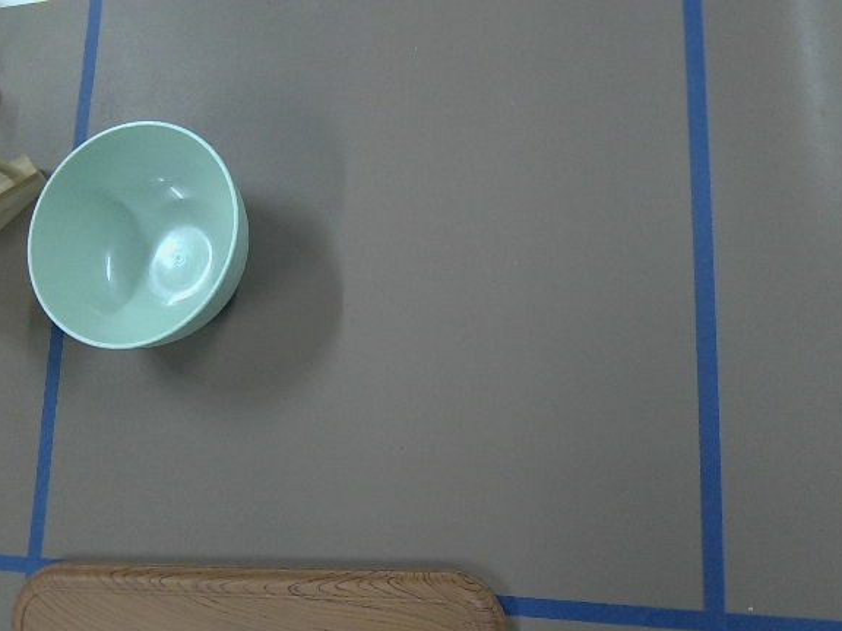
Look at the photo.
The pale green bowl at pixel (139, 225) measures 13.0 cm across.
